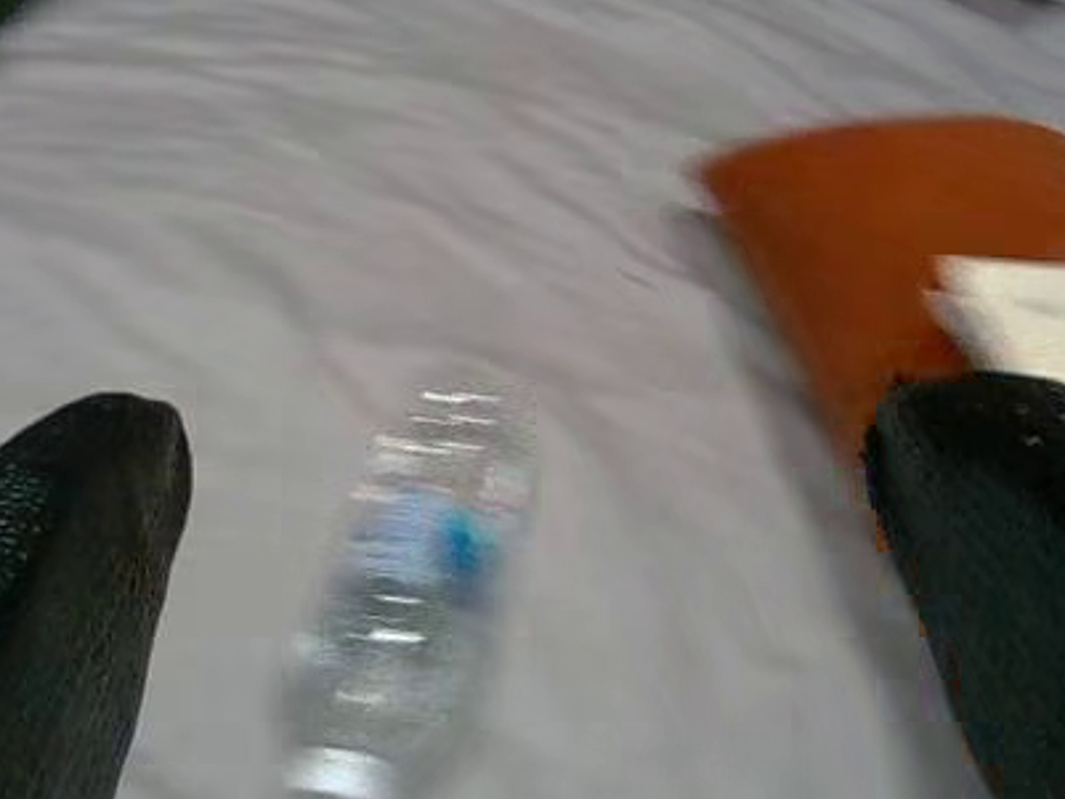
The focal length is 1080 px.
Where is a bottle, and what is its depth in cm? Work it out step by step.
Pixel: (405, 593)
Endpoints: (328, 590), (487, 633)
Span in pixels = √((487 - 328)² + (633 - 590)²) = 165 px
True span ≈ 6.5 cm
Depth = focal length × true span / span in pixels = 1080 × 6.5 / 165 = 42.5 cm
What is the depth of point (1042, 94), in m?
0.86
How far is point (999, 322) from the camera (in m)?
0.41
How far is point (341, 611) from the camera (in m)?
0.42
